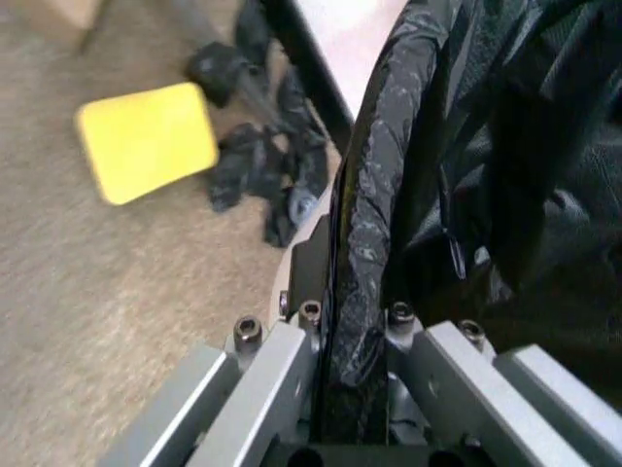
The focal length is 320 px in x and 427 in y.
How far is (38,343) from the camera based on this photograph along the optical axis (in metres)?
0.26

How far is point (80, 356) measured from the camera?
27.8cm

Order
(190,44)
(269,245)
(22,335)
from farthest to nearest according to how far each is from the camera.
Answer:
(269,245)
(190,44)
(22,335)

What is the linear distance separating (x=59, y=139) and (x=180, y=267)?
5.40 inches

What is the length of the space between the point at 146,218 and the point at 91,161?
2.56 inches

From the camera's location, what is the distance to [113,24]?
0.29m

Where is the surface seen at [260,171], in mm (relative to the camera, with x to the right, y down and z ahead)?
(-62, -63, 408)

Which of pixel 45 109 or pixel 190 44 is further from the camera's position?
pixel 190 44

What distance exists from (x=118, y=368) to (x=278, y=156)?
0.858 feet

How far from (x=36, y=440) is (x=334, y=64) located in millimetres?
419

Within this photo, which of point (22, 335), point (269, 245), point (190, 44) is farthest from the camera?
point (269, 245)

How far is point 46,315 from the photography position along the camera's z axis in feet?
0.86

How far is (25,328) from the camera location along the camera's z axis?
253 millimetres

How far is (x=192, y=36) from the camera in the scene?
34.6 cm

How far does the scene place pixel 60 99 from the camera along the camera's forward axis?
0.877 feet

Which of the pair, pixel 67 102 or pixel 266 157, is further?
pixel 266 157

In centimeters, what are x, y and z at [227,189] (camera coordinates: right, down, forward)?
(-9.6, -4.3, 37.5)

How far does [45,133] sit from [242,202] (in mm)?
197

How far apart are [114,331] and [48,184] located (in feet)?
0.37

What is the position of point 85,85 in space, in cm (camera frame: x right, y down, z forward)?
(-20.1, -10.2, 27.9)

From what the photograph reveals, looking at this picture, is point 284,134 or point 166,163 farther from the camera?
point 284,134

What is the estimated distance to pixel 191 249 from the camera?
13.89 inches

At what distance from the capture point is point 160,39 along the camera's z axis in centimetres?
32.4
